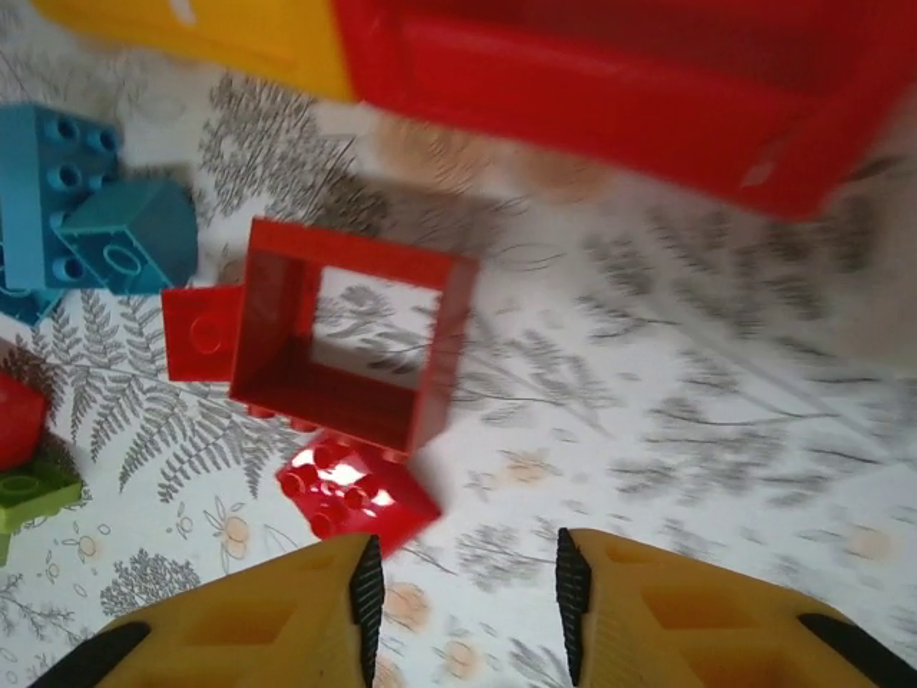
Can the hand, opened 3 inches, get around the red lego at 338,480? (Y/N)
Y
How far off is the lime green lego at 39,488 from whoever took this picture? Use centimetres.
The camera is 23.3 centimetres from the lime green lego at 39,488.
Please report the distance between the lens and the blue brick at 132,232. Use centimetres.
The camera is 18.1 centimetres from the blue brick at 132,232.
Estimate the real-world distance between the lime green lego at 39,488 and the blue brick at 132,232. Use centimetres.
Looks like 13.0 centimetres.
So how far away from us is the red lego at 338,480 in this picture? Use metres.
I'd estimate 0.181 metres.
